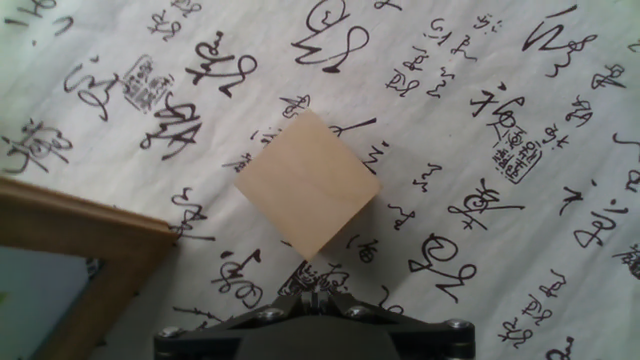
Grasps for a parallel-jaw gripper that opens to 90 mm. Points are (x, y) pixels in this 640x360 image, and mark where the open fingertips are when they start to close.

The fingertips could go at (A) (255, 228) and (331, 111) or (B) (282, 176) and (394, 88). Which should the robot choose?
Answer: A

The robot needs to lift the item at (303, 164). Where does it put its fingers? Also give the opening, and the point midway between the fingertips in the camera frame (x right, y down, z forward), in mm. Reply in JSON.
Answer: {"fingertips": [[261, 230], [356, 137]], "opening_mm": 81, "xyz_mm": [-9, 5, 276]}

